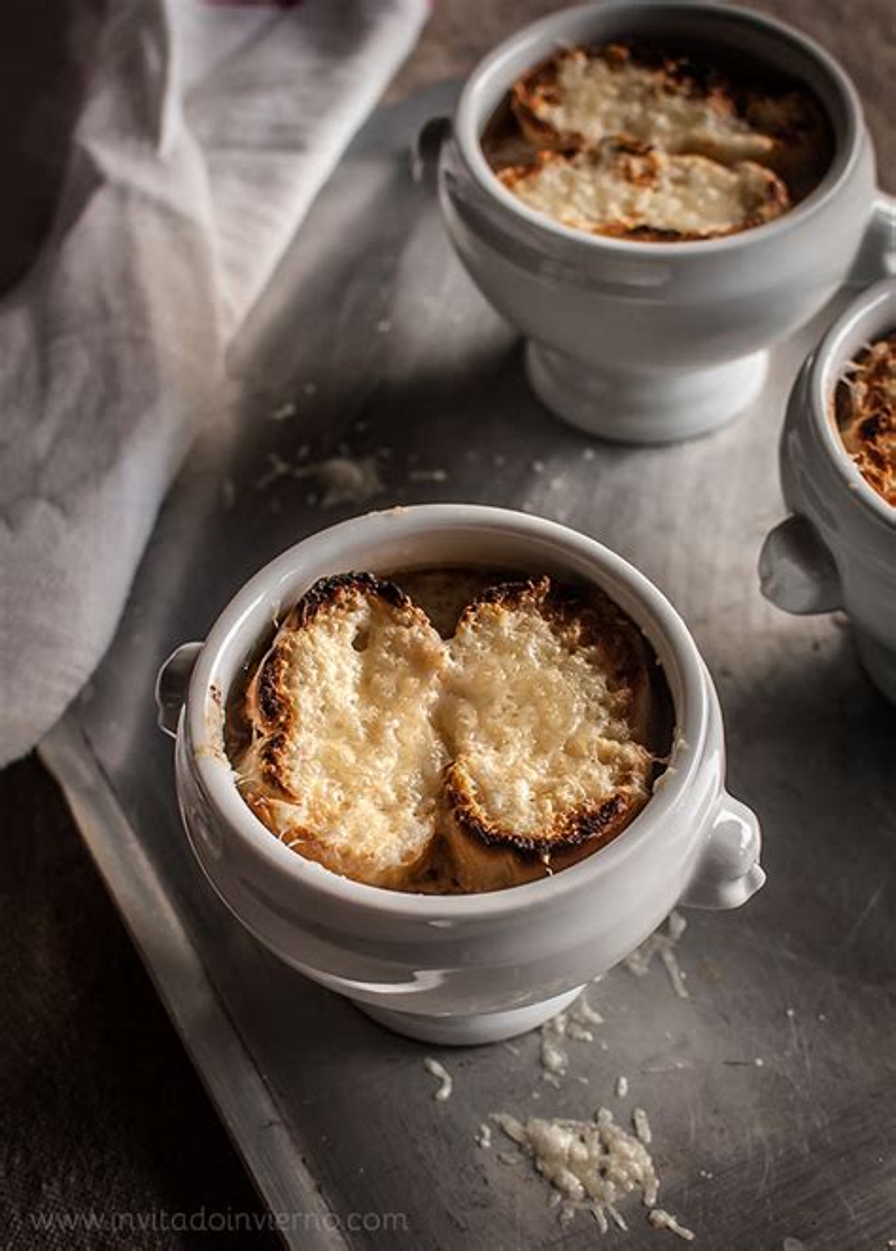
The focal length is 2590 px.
[request] For a two-finger grasp, how wide is the white ceramic soup bowl located at [477, 930]?
[reply] 13.5 cm
[request] Quick check: width of the toasted bread slice located at [543, 730]?
[reply] 4.8 cm
[request] Which is nearer in depth, the bowl base located at [643, 395] or the white ceramic soup bowl located at [477, 930]?
[reply] The white ceramic soup bowl
[request] What's the overall length of the bowl base located at [643, 395]?
[reply] 6.5 cm
[request] If I'm looking through this camera, how far away is the toasted bread slice located at [543, 730]?
[reply] 58.0 cm
